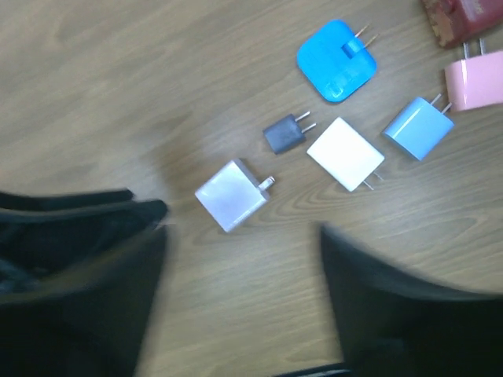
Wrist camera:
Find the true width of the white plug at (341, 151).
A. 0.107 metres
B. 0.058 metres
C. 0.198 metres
B
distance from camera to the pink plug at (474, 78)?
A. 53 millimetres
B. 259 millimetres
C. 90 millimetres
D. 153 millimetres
B
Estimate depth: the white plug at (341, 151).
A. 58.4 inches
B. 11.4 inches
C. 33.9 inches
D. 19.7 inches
B
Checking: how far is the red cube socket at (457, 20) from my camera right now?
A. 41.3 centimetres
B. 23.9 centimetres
B
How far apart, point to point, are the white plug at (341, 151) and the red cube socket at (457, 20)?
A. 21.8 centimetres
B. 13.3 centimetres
B
